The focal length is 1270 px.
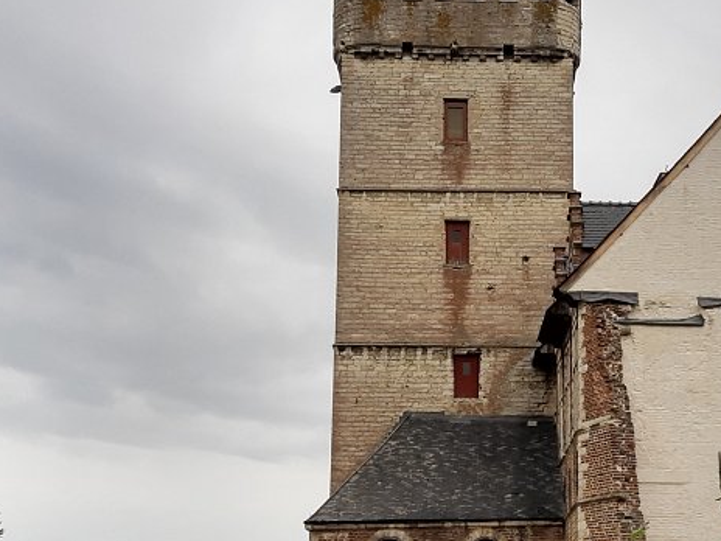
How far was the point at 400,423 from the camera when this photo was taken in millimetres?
23075

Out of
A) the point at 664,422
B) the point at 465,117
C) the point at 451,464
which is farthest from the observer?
the point at 465,117

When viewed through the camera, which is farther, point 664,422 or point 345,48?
point 345,48

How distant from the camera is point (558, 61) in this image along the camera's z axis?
84.5 ft

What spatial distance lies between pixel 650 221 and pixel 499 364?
673 cm

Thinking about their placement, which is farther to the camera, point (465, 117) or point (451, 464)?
point (465, 117)

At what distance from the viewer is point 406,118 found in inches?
1012

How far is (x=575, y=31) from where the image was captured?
26003 mm

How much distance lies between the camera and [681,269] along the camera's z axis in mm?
17844

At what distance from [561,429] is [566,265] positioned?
3.84 meters

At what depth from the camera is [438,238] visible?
82.4 feet

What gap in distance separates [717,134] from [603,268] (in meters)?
2.61

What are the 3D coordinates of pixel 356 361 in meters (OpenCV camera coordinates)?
(-0.06, 1.74, 24.44)

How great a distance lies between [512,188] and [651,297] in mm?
7775

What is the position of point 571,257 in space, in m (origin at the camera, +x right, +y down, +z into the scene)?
(3.84, -0.25, 22.96)

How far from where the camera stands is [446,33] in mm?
25932

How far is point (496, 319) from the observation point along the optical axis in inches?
964

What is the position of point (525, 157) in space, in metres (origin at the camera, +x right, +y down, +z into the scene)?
(3.33, -2.27, 25.39)

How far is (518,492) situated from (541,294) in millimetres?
5155

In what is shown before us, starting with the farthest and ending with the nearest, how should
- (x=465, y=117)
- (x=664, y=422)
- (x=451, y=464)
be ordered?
(x=465, y=117) → (x=451, y=464) → (x=664, y=422)

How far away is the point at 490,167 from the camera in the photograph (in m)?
25.4

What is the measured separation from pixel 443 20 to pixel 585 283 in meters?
9.64

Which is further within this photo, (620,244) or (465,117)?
(465,117)
